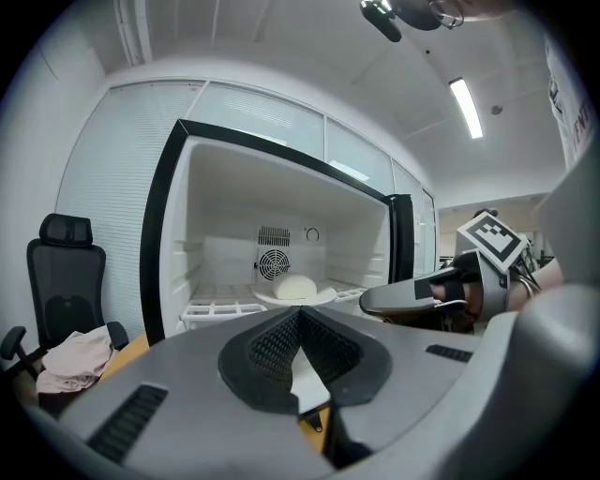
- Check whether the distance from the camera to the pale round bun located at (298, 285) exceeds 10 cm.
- Yes
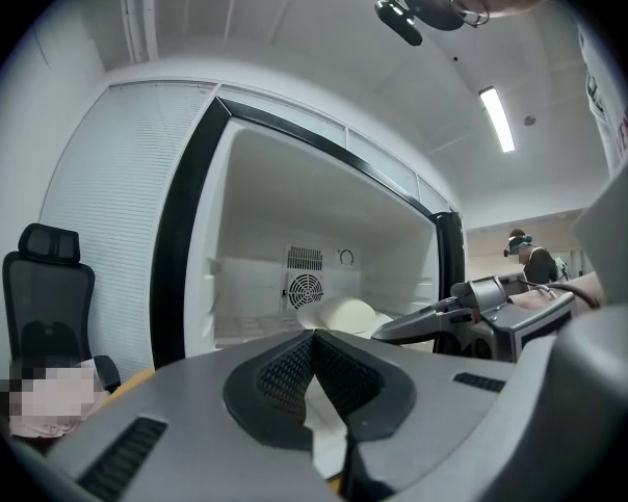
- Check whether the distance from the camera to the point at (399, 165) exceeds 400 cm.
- No
